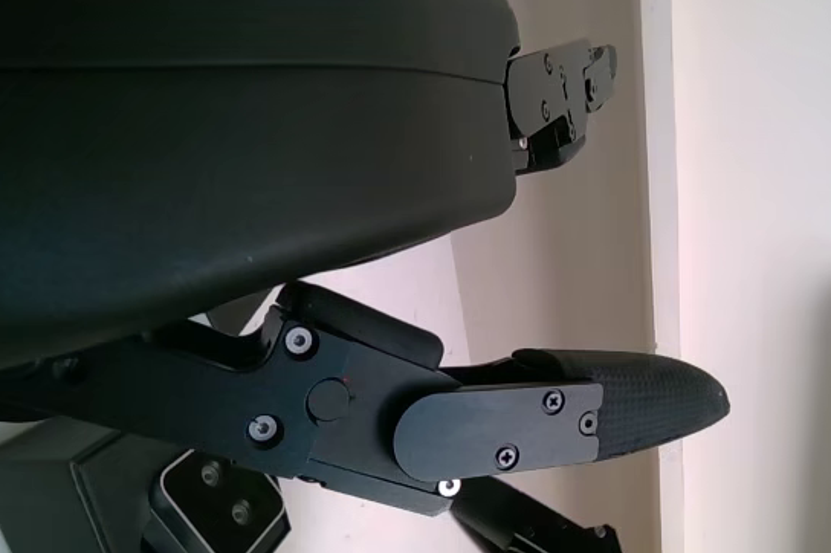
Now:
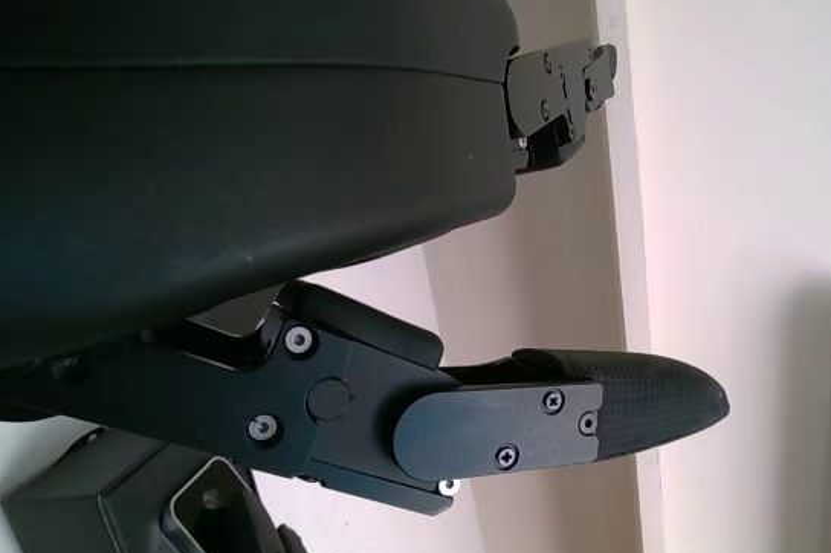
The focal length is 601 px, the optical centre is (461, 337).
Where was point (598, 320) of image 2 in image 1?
[621, 304]
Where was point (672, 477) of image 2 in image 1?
[692, 471]
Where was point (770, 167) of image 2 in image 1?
[812, 147]
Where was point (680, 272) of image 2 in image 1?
[710, 257]
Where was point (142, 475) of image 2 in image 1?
[127, 444]
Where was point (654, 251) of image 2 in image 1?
[684, 234]
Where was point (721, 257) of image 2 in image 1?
[755, 242]
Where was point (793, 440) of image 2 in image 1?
[821, 438]
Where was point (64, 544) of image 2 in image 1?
[38, 516]
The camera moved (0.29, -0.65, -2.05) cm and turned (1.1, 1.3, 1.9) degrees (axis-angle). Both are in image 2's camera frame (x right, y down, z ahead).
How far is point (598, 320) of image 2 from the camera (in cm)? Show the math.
Match in image 1: (621, 304)
Lens distortion: small
Without the rotation = (621, 304) rotated by (-1.1, -1.3, -1.9) degrees = (605, 311)
Parallax in y = 311 - 320 = -9 px, too small to triangulate
Estimated depth ≈ 55.4 cm
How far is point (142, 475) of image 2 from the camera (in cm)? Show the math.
Match in image 1: (127, 444)
Lens distortion: small
Without the rotation = (127, 444) rotated by (-1.1, -1.3, -1.9) degrees = (112, 469)
Parallax in x = 112 - 142 = -30 px
Pixels from centre = 112 - 461 = -349 px
Depth = (focal length * move right - pixels from centre * move ahead) / parallax = (601 * 0.29 - (-349) * (-2.05)) / (-30) = (174.29 - 715.45) / (-30) = -541.16 / (-30) = 18.0 cm
